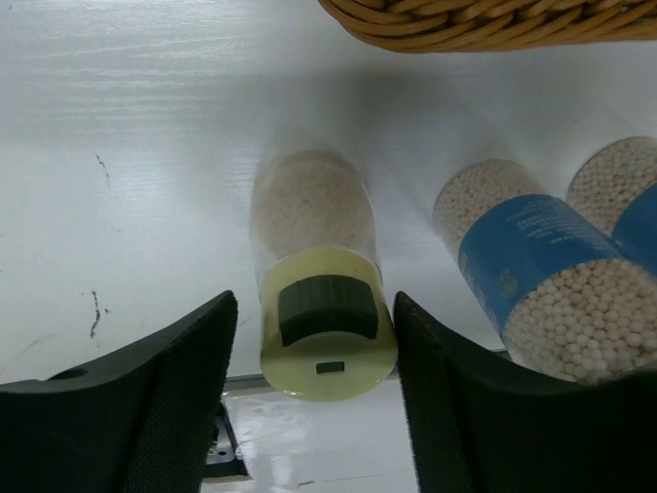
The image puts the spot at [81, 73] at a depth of 17 cm.
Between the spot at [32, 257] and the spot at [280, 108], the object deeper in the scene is the spot at [32, 257].
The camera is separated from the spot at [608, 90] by 20 cm.
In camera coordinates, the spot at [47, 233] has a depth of 21 cm.
